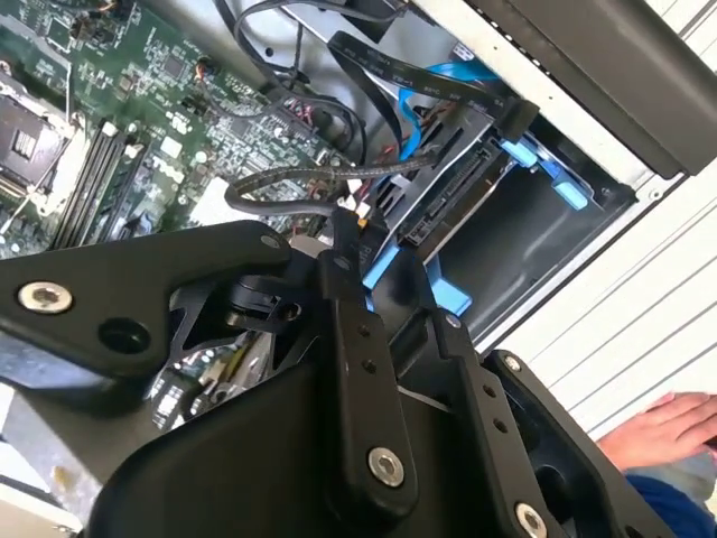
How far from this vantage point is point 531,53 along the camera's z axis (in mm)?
158

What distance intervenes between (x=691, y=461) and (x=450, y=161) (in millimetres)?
859

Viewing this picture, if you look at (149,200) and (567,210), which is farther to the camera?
(149,200)

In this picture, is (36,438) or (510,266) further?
(510,266)

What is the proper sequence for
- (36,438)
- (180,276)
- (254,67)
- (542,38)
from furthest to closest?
(254,67)
(542,38)
(180,276)
(36,438)

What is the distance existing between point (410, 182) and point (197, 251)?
0.566 feet

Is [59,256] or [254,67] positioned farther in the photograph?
[254,67]

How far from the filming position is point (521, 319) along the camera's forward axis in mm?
214

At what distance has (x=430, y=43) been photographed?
222 mm

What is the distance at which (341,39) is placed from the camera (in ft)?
0.559

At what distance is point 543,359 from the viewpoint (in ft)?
1.390

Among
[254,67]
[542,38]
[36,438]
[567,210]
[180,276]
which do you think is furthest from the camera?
[254,67]

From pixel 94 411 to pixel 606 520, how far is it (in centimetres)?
9.1

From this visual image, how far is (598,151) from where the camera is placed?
0.566 feet

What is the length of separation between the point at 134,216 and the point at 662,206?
1.398ft

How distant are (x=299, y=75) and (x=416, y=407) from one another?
0.894 ft

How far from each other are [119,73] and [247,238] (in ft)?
0.950

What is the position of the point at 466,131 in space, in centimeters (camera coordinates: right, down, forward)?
(5.0, -6.2, 20.3)

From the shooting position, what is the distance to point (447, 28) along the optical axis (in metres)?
0.157

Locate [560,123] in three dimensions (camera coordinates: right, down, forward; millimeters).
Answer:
(78, -55, 169)

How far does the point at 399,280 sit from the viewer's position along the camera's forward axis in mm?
148

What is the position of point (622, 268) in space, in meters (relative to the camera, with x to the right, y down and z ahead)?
(0.226, 0.001, 0.374)

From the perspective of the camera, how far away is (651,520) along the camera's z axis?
0.275ft
